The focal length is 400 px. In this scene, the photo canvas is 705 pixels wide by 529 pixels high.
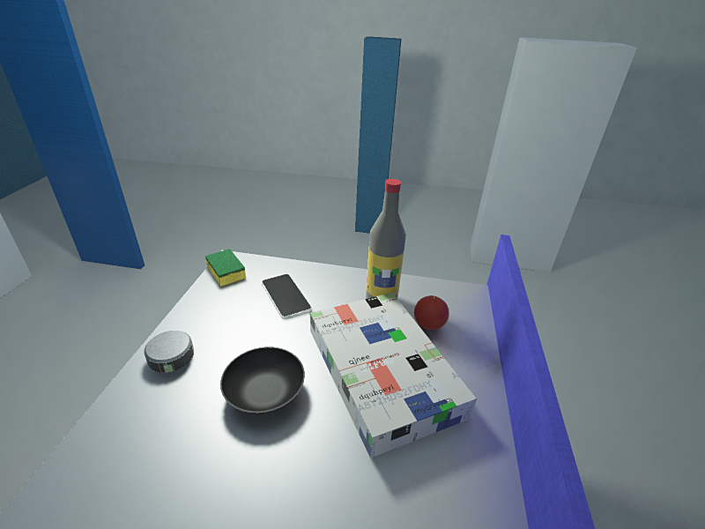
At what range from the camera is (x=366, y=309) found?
0.844 meters

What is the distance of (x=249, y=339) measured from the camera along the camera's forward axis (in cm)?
83.7

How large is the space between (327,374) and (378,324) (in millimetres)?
140

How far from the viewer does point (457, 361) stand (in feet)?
2.659

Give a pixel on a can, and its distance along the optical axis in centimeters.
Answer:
(169, 351), 75.6 centimeters

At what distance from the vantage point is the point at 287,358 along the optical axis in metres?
0.766

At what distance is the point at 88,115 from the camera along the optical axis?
1729 millimetres

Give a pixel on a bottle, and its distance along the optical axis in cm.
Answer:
(386,246), 82.5 cm

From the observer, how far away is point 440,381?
697 millimetres

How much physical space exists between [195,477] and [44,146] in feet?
6.319

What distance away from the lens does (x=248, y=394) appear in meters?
0.720

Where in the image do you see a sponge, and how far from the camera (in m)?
(226,267), 0.987 m

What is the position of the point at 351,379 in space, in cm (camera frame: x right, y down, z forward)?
(-0.2, 19.7, 69.3)

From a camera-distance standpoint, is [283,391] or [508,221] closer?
[283,391]

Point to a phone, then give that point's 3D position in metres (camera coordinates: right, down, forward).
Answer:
(285, 296), at (-0.156, 0.075, 0.944)

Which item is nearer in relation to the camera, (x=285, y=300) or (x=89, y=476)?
(x=89, y=476)

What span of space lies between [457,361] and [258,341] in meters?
0.407

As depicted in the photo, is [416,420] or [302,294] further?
[302,294]

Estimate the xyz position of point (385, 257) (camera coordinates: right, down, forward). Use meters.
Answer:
(0.069, -0.016, 0.839)

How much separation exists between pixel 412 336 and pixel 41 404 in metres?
1.479

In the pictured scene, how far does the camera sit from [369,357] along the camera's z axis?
73.6 cm
